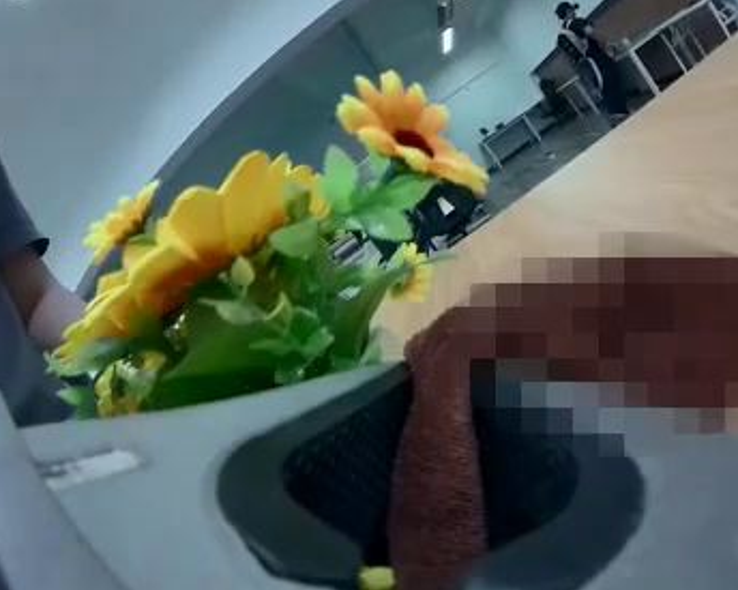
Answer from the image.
Between the spot at pixel (653, 213) and the spot at pixel (159, 99), what's the distance?
A. 2.9 m
B. 8.2 m
C. 1.8 m
D. 4.9 m
A
camera to the spot at pixel (174, 153) distance pls
A. 1.2 m
B. 2.2 m
B
What is the distance between the camera and the spot at pixel (303, 46)?
A. 0.6 m
B. 0.3 m
C. 1.8 m
D. 1.0 m
C
What's the camera depth reading for the spot at pixel (159, 99)?
A. 3.7 m
B. 2.0 m
B
The spot at pixel (696, 110) is how far from the camera?
A. 0.2 m
B. 0.5 m
A
